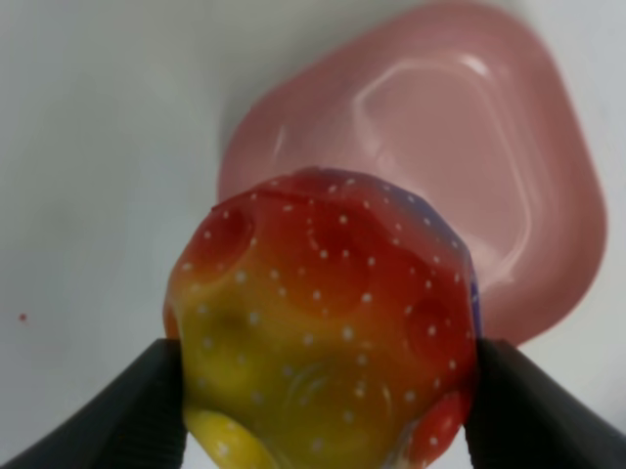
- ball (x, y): x=323, y=322
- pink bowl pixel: x=509, y=146
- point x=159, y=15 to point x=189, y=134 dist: 1.7 inches
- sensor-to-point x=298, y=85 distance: 8.5 inches
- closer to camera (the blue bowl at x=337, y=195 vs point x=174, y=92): no blue bowl in view
